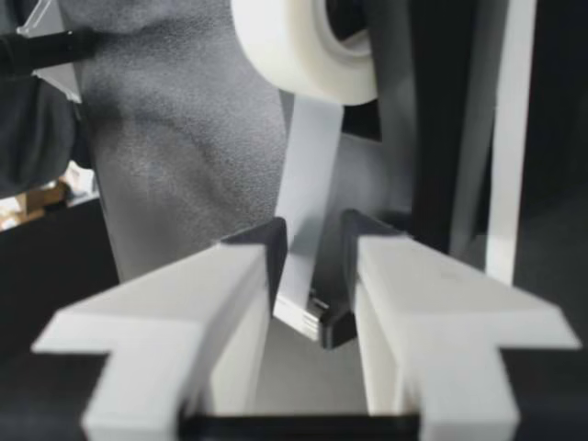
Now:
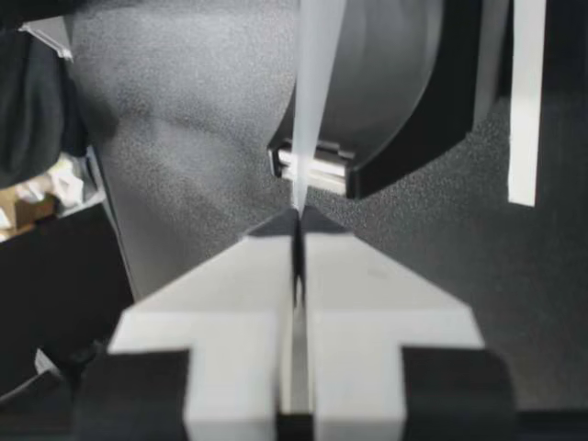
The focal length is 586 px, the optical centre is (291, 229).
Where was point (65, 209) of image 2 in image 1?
[75, 197]
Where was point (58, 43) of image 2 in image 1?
[66, 88]
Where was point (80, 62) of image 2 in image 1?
[88, 108]
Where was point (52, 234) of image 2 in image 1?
[61, 223]
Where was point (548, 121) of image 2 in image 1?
[521, 264]
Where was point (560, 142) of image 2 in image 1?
[532, 285]
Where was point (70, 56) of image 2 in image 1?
[78, 99]
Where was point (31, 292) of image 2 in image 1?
[38, 279]
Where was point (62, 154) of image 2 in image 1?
[70, 164]
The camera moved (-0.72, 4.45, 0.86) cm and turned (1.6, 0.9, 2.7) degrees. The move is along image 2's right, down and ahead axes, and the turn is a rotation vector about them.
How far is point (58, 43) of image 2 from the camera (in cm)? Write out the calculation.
In image 1: (66, 88)
Lens distortion: small
Corrected for the turn = (66, 88) rotated by (-1.6, -0.9, -2.7) degrees = (51, 115)
Disparity in y = 115 − 43 = 72 px
Pixels from centre = 115 − 229 = -114 px
Depth = (focal length × move down − pixels from centre × move ahead) / disparity = (586 × 4.45 − (-114) × 0.86) / 72 = (2607.7 − (-98.04)) / 72 = 2705.74 / 72 = 37.6 cm
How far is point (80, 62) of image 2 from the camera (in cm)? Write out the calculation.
In image 1: (88, 108)
Lens distortion: small
Corrected for the turn = (88, 108) rotated by (-1.6, -0.9, -2.7) degrees = (74, 134)
Disparity in y = 134 − 62 = 72 px
Pixels from centre = 134 − 229 = -95 px
Depth = (focal length × move down − pixels from centre × move ahead) / disparity = (586 × 4.45 − (-95) × 0.86) / 72 = (2607.7 − (-81.7)) / 72 = 2689.4 / 72 = 37.4 cm
